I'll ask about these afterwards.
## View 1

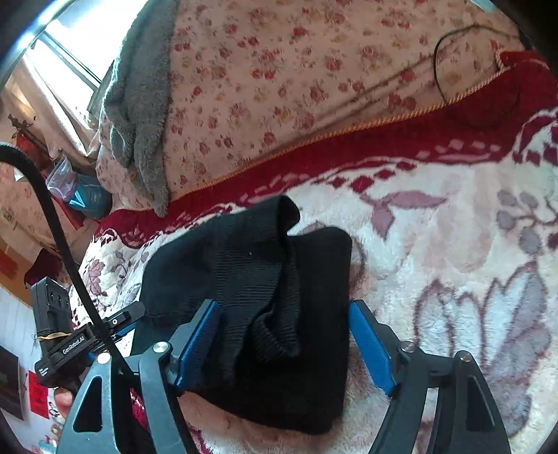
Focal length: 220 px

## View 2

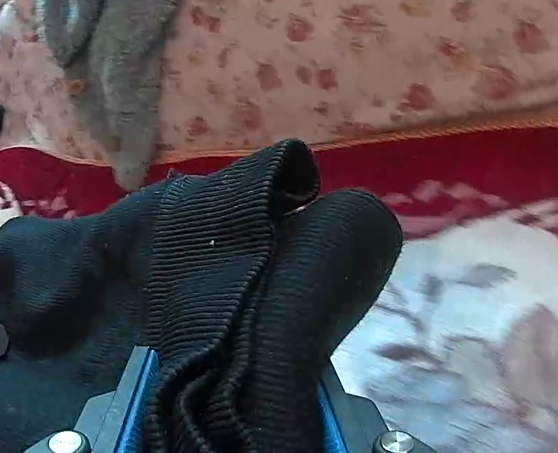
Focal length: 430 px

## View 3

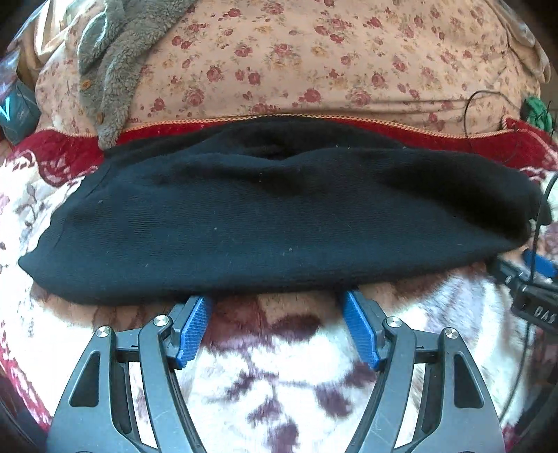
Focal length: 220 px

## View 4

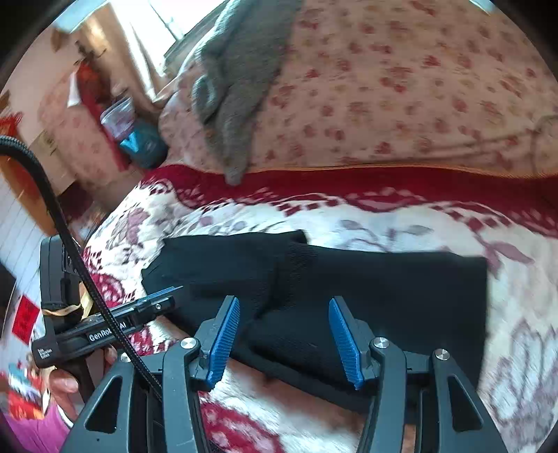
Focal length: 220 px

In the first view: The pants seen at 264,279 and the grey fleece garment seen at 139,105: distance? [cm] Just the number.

60.1

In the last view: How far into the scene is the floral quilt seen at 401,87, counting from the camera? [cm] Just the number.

26.3

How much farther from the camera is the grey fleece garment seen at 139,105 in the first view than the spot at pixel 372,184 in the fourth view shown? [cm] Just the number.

5.3

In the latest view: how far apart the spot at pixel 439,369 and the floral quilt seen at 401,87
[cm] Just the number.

42.4

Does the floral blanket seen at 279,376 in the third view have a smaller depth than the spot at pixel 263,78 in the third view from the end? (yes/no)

Yes.

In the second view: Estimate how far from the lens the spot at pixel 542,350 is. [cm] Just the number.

18.3

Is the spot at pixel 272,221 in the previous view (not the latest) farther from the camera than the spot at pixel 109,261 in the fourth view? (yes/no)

No.

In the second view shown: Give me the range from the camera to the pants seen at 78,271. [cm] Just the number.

14.9

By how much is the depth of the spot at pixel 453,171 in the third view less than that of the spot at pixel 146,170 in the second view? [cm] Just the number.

42.1

